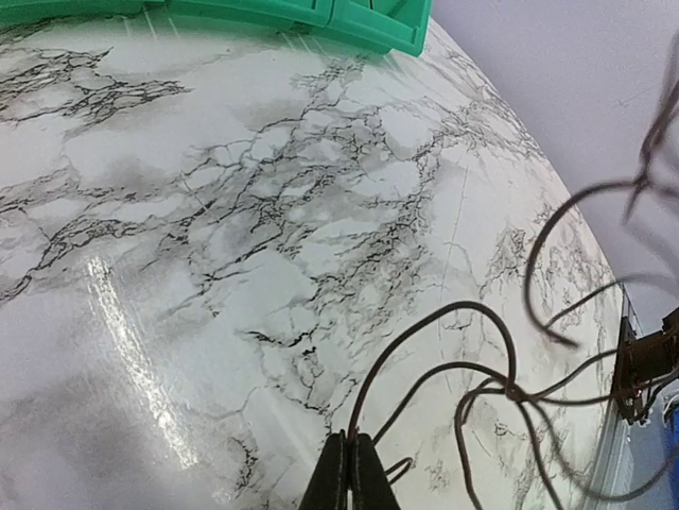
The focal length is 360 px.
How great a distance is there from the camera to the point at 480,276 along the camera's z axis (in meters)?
0.24

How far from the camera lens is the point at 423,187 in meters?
0.24

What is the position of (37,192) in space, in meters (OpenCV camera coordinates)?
(-0.121, -0.027, 0.102)

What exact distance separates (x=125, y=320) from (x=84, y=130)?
0.295 feet

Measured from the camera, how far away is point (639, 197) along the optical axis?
473 millimetres

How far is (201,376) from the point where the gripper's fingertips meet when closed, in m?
0.06

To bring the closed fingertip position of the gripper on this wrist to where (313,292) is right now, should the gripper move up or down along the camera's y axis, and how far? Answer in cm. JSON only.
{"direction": "up", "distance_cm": 4.0}

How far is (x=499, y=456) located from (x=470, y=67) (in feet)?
1.84

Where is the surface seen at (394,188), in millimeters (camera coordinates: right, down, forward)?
(31, -47, 225)

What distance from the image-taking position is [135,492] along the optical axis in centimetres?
8.4

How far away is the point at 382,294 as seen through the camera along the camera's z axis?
17.9 centimetres

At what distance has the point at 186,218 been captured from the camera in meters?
0.14

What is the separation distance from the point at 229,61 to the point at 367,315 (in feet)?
0.57

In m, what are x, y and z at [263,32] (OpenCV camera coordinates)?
(-0.062, -0.173, 0.228)

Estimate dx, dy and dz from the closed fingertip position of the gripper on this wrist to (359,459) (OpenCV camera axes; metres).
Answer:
(0.002, -0.007, -0.017)

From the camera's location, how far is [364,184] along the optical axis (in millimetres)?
209

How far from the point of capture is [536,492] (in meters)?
0.18

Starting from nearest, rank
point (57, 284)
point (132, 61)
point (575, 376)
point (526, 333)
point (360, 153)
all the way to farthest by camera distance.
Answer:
point (57, 284) → point (132, 61) → point (360, 153) → point (526, 333) → point (575, 376)

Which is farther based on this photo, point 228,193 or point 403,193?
point 403,193

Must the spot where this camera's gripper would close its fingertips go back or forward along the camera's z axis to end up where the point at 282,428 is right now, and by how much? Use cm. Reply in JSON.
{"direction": "forward", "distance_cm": 2.9}

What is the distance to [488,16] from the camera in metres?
0.54

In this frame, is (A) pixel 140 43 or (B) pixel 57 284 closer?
(B) pixel 57 284

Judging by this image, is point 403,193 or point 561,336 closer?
point 403,193

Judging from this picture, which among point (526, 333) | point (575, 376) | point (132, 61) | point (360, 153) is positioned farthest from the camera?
point (575, 376)

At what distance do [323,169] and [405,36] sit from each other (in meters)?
0.19

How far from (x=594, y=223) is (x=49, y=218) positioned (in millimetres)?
721

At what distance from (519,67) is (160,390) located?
710 mm
